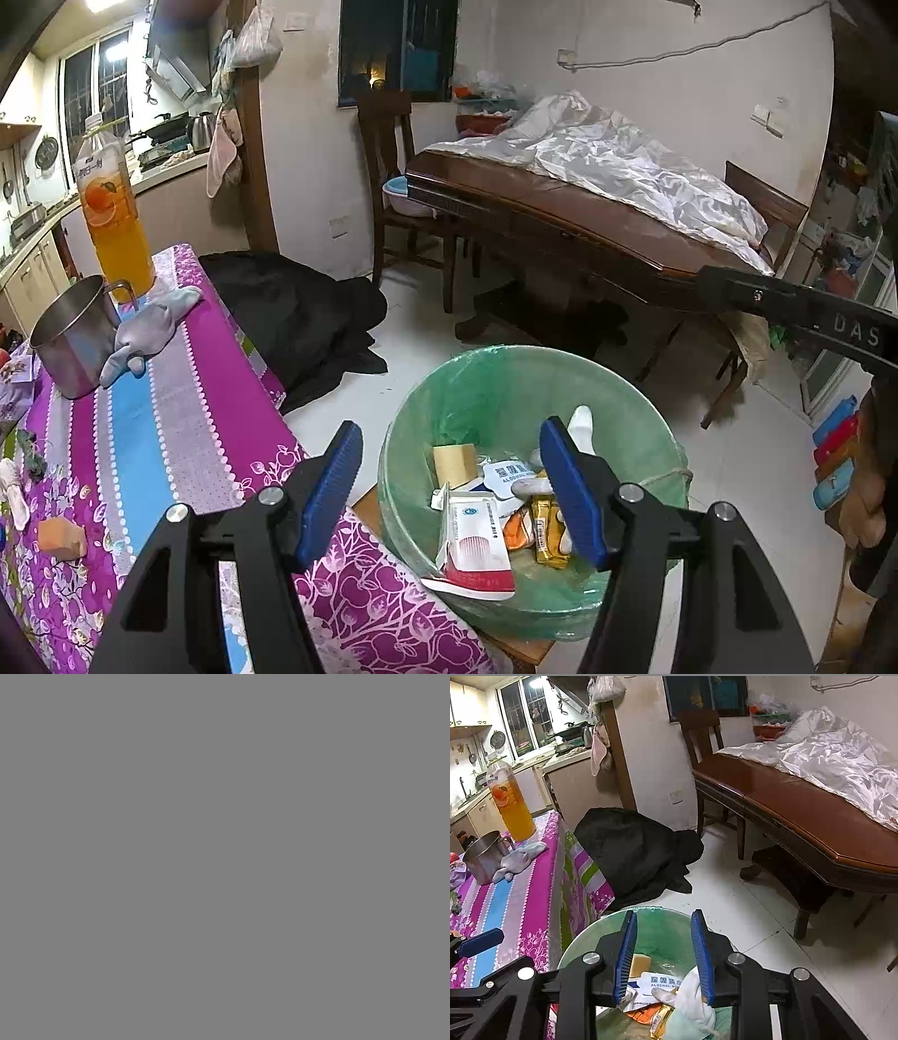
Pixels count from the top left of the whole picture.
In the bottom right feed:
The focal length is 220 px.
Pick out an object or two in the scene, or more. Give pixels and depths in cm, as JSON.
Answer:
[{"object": "alcohol wipe pack", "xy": [661, 983], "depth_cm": 32.8}, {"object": "green-lined trash bin", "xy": [650, 911], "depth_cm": 32.5}, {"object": "white glove", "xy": [690, 1007], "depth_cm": 25.3}]

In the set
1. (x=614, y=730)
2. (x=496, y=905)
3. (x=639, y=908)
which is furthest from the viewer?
(x=614, y=730)

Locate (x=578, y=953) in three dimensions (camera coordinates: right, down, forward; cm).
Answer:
(-14.4, 14.6, 29.1)

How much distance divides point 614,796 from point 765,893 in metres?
1.344

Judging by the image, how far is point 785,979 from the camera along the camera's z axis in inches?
2.69

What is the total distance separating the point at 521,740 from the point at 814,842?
3.875m

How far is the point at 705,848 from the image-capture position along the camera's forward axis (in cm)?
164.3

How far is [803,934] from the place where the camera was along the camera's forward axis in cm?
90.7

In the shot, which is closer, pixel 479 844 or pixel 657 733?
pixel 479 844

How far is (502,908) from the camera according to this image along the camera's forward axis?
0.358 metres

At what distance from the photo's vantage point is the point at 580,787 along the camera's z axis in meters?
1.553

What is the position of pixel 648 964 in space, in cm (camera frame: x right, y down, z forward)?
(-4.4, 19.0, 35.9)

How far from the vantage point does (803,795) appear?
1.719ft

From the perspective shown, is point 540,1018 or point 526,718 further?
point 526,718

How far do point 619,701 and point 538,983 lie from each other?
1.494 metres

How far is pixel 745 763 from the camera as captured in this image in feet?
2.589

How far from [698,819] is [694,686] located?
1060mm

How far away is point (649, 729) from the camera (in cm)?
129.5
